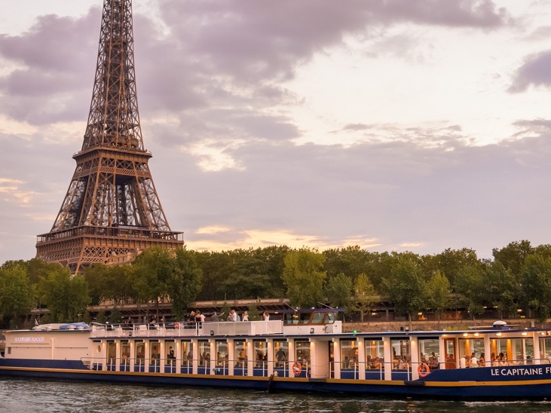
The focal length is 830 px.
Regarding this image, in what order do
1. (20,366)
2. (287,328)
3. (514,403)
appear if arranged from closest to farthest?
(514,403) → (287,328) → (20,366)

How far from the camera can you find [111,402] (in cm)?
5152

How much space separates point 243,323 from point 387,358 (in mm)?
12179

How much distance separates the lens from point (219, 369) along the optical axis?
185ft

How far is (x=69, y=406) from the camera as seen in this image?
165 feet

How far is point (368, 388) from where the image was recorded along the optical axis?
1877 inches

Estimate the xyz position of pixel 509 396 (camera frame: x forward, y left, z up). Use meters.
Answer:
(42.70, -12.09, -9.79)

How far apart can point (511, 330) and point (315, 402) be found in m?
11.6

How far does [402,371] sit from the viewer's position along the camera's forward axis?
46.8 meters

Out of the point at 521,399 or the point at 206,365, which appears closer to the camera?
the point at 521,399

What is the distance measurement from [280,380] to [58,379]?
23.7 metres

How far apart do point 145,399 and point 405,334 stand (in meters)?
16.7

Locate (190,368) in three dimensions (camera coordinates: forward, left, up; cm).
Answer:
(5848, 583, -1115)

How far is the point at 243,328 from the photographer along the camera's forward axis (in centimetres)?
5626

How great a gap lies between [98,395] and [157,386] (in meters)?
5.17

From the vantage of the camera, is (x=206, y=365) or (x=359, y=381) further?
(x=206, y=365)

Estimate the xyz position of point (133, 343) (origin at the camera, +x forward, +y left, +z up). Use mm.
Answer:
(63010, 10505, -10138)

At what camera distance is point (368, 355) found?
162 feet

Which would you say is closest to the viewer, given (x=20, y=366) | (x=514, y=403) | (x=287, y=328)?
(x=514, y=403)

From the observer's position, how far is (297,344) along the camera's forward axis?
174 feet

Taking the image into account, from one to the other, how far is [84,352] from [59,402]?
1433cm

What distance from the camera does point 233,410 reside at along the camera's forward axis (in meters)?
45.3

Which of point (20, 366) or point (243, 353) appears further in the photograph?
point (20, 366)
